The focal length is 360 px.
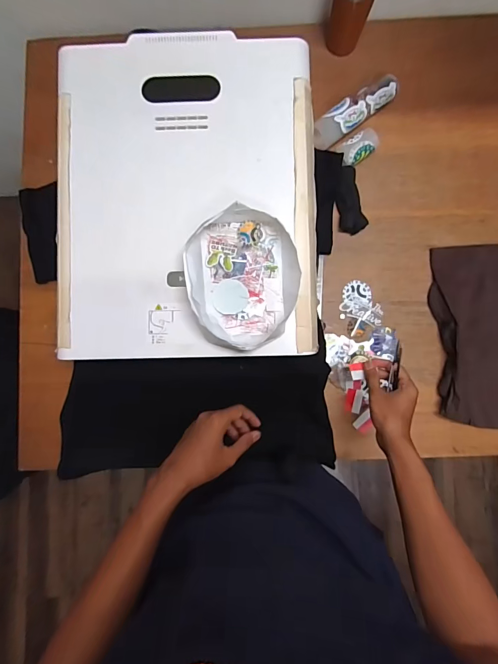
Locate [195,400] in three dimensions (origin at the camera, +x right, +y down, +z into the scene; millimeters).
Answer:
(-105, 134, 706)

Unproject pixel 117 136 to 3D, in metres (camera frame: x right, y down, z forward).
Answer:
(-0.208, -0.310, 0.574)

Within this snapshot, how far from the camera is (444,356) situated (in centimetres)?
70.5

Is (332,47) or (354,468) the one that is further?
(354,468)

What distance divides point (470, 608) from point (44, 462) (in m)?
0.706

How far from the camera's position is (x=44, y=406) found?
71.3 centimetres

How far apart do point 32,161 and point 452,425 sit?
989 mm

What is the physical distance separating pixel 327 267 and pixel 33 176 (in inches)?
24.72

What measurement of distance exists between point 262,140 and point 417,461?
1.722ft

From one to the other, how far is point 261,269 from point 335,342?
10.10 inches

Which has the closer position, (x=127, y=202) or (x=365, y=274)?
(x=127, y=202)

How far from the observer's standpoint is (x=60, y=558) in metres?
1.457

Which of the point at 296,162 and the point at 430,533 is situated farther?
the point at 296,162

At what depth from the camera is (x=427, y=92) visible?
2.441ft

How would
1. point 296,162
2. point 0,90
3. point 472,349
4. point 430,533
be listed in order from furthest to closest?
point 0,90 > point 472,349 > point 296,162 > point 430,533

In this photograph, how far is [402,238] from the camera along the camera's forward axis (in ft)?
2.378

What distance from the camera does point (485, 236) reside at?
2.365ft

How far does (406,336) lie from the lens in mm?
715

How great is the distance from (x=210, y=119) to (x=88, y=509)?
4.934ft

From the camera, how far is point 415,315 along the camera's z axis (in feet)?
2.338

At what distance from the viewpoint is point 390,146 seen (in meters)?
0.759

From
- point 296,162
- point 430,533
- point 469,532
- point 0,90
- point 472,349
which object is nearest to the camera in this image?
point 430,533

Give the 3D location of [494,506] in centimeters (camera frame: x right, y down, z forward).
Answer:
(97.5, 69.1, 143.9)
